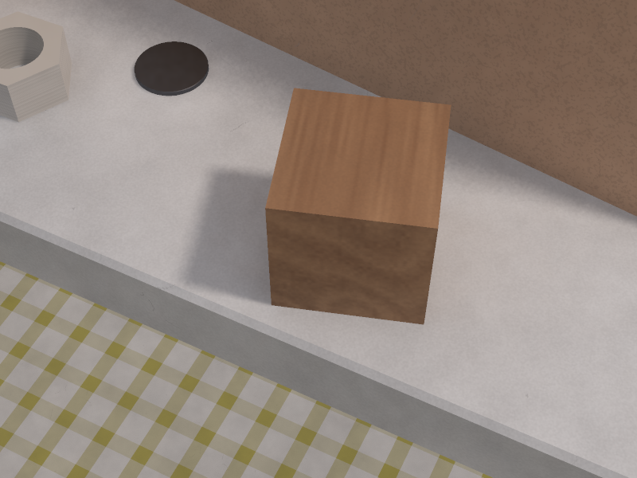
Question: Need the farther of the block located at (357, 205) and the coin located at (171, 68) from the camera. Format: JSON
Answer: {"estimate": "coin"}

Question: Is the point at (530, 351) nearer than 40cm to the camera or not? Format: JSON
Answer: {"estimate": true}

Question: Report the point-to-point distance between the block located at (357, 205) and the coin located at (171, 68). In centimeters, please. Format: JSON
Answer: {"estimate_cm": 12.3}

